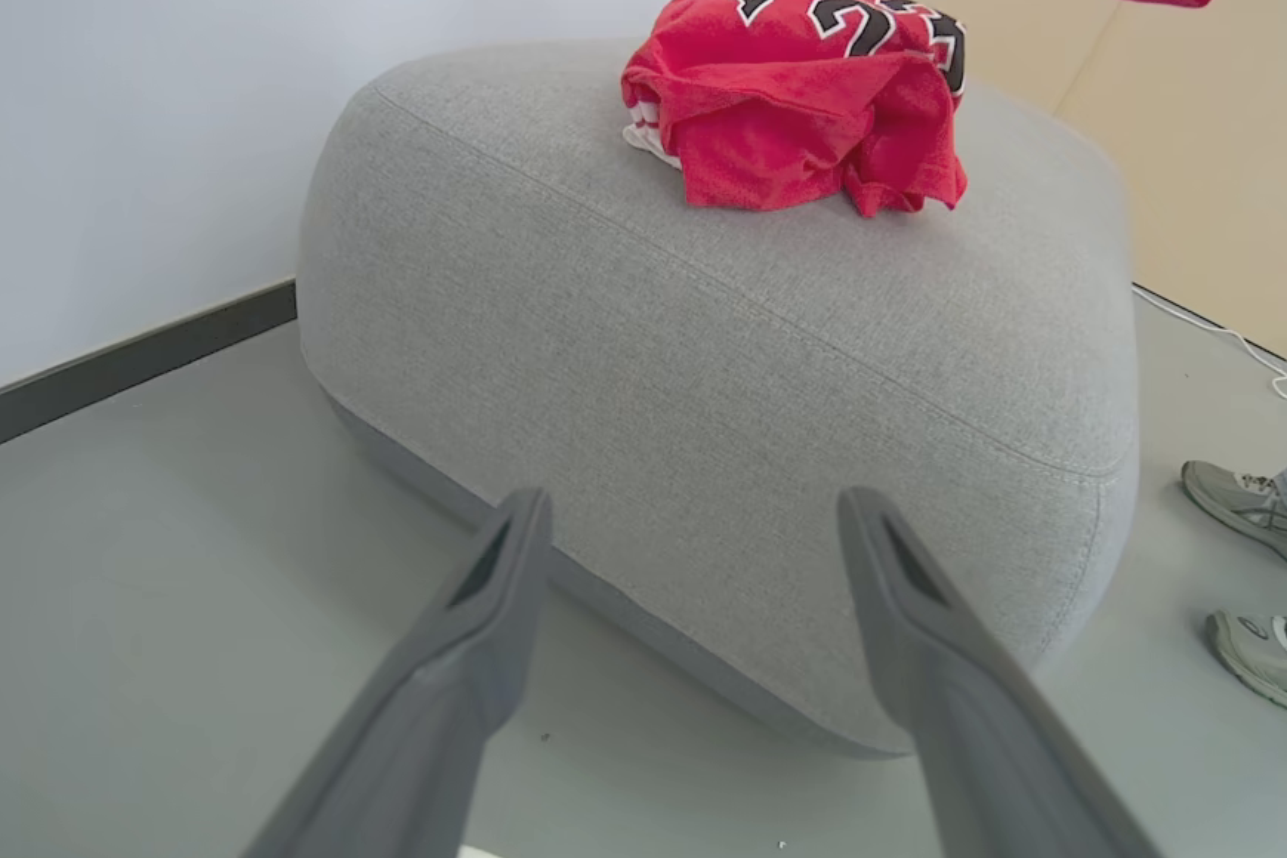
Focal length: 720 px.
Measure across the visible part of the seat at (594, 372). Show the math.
Actual size ≈ 52.3 cm
Edge pixels: (299, 328), (1137, 453)
Size in the image = √((1137 − 299)² + (453 − 328)²) = 847 px
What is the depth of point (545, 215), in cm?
38.5
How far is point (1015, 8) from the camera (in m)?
1.542
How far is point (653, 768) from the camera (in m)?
0.487
